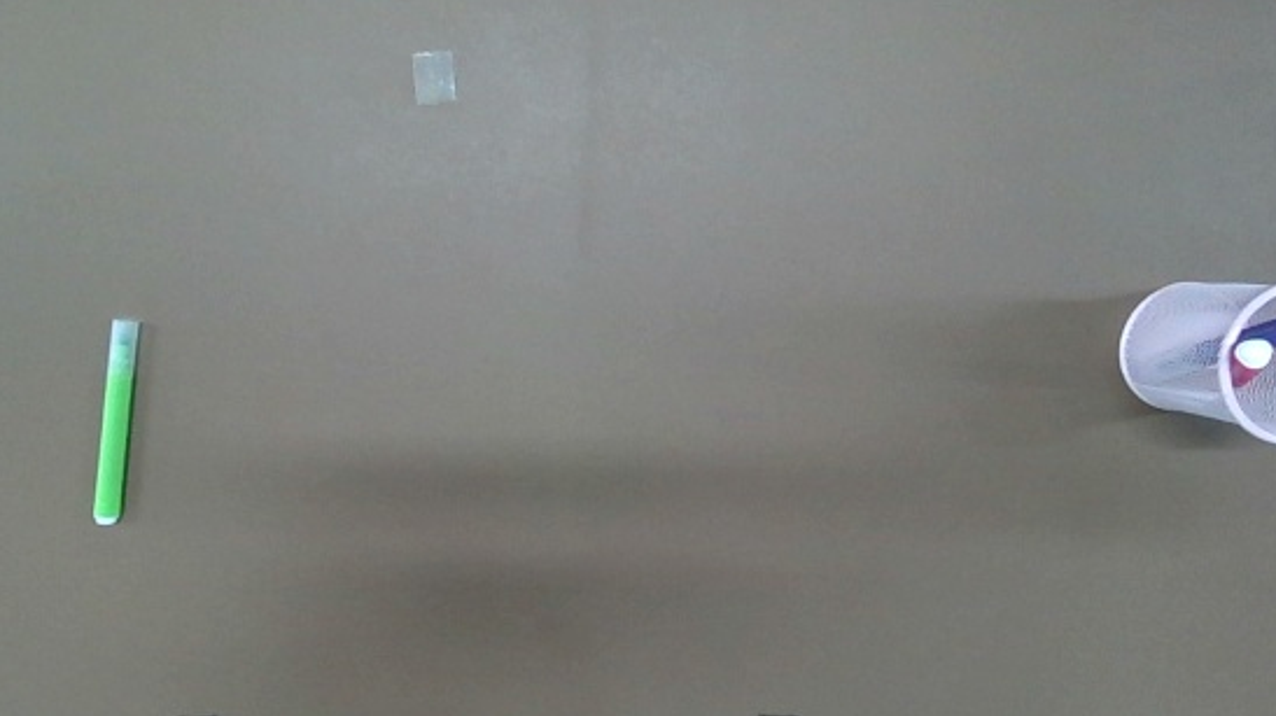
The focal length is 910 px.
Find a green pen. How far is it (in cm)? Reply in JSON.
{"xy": [117, 423], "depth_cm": 56.8}
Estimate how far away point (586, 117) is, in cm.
54.5
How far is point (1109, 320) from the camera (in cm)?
56.3
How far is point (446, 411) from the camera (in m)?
0.573
